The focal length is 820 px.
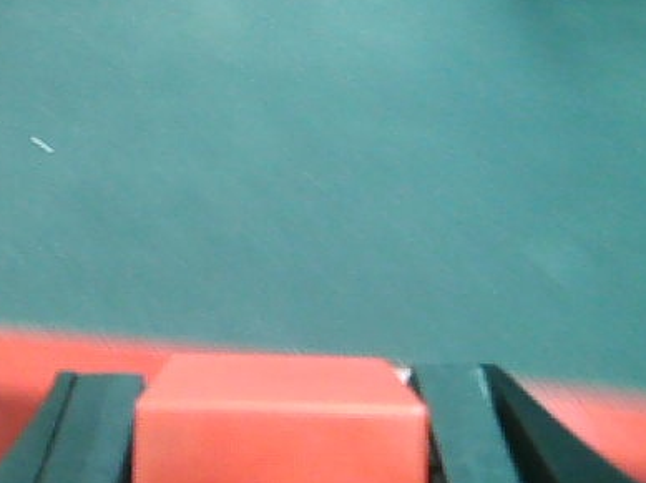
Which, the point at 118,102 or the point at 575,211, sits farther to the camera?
the point at 118,102

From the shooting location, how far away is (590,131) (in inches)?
23.20

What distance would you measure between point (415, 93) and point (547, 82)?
105 millimetres

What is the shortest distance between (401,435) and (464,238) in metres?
0.409

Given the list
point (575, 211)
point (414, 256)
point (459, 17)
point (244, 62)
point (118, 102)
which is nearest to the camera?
point (414, 256)

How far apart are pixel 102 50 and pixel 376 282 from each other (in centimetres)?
31.3

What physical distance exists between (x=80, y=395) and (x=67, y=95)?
0.518 meters

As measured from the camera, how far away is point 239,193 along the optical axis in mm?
510

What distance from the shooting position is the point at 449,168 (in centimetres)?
54.5

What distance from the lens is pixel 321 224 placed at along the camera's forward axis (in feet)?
1.618

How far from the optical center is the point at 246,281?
0.452 metres

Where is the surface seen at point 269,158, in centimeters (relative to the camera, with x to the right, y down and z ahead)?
(-3.5, -5.5, 54.1)

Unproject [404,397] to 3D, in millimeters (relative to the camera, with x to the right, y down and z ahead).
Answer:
(9, 18, 95)

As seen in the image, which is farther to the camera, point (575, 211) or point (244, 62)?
point (244, 62)

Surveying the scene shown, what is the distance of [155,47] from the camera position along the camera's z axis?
63.6 cm

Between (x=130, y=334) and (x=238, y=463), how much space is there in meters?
0.338

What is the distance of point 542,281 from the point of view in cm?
46.9

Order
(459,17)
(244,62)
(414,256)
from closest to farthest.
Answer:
(414,256)
(244,62)
(459,17)

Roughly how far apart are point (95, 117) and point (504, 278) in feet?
0.966

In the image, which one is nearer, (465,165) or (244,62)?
(465,165)

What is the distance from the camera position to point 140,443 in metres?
0.091

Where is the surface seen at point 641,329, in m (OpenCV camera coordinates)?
(0.166, 0.045, 0.447)

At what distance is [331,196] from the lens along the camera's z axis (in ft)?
1.688
